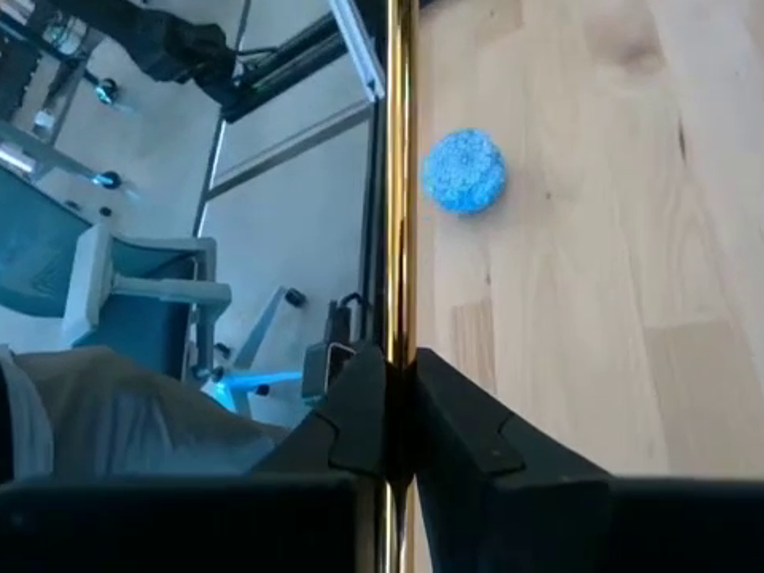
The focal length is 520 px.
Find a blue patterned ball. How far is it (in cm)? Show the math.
Pixel: (465, 166)
Opposite edges: (436, 201), (494, 143)
Size in the image = √((494 − 436)² + (201 − 143)²) = 82 px
Physical size ≈ 6.0 cm
Depth = focal length × physical size ÷ size in the image = 520 × 6.0 ÷ 82 = 38.0 cm
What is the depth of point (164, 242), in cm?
128.9
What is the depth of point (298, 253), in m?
1.883
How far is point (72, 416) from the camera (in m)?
0.724
